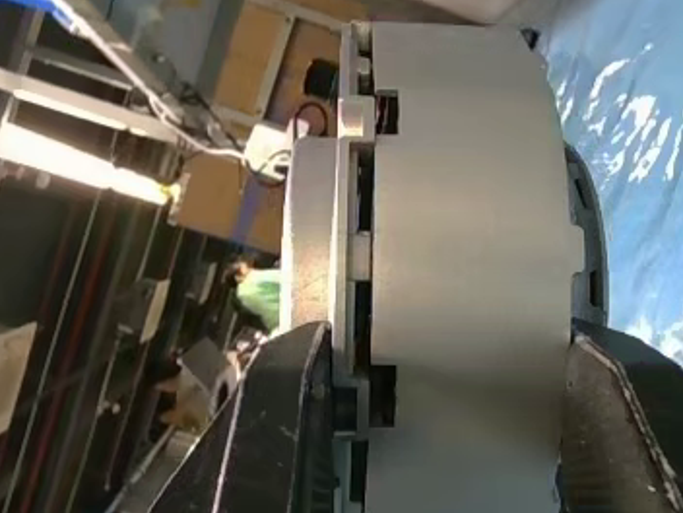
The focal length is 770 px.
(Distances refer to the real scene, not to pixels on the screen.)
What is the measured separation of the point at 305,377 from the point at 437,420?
2.2 cm

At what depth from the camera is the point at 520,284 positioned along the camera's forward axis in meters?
0.09

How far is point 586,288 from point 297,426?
5.1 cm

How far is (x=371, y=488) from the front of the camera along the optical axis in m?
0.10

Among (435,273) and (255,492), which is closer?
(255,492)

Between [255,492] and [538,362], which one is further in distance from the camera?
[538,362]

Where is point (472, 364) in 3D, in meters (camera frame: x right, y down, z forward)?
(0.016, 0.013, 0.092)

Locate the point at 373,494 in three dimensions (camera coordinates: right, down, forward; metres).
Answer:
(0.004, 0.031, 0.097)

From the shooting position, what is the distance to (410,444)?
0.10m

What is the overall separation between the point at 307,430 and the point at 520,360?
0.03 m

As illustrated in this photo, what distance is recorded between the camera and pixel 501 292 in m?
0.09

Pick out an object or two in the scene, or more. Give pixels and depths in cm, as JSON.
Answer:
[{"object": "bolted lid", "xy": [468, 292], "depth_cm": 9.2}]

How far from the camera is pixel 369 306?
96 millimetres

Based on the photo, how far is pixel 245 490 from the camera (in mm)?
68

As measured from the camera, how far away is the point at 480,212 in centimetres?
9.5

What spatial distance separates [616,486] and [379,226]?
4.0cm

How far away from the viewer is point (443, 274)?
0.09 metres
